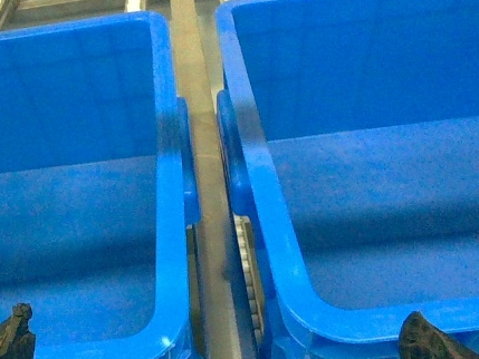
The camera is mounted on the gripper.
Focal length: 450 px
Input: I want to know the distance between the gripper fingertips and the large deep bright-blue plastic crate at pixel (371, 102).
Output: Approximately 0.44 m
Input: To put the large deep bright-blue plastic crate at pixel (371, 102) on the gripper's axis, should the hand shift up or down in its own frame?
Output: Down
